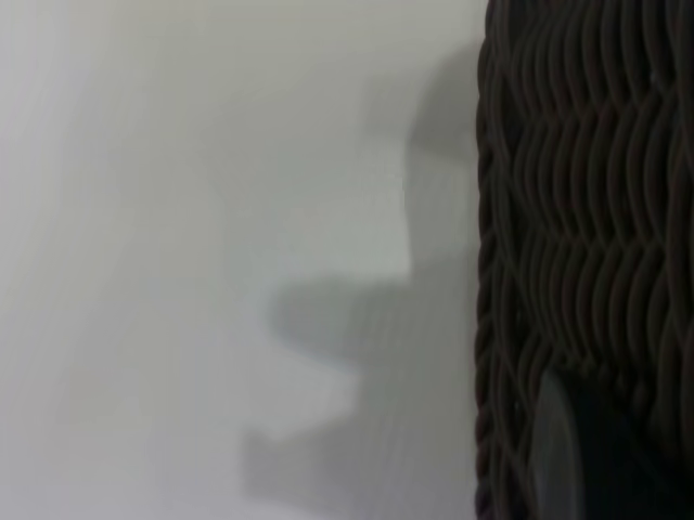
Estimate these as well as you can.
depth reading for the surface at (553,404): 11.6 centimetres
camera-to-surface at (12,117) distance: 27.9 centimetres
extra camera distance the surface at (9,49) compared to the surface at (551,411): 16.4 centimetres
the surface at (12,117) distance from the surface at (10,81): 1.5 centimetres
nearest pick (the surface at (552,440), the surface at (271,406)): The surface at (552,440)
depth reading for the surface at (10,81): 27.9 centimetres
